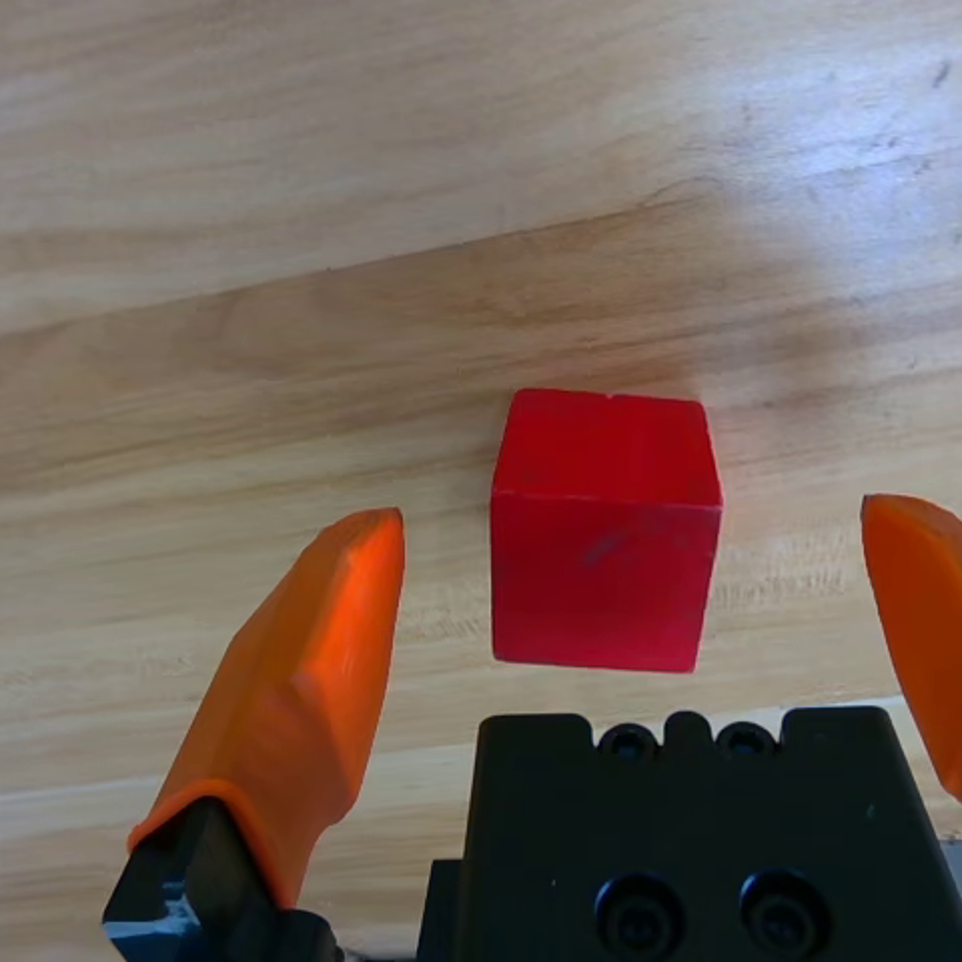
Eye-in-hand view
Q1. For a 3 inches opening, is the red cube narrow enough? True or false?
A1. true

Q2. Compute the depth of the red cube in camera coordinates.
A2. 5 inches

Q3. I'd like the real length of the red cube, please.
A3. 2 inches

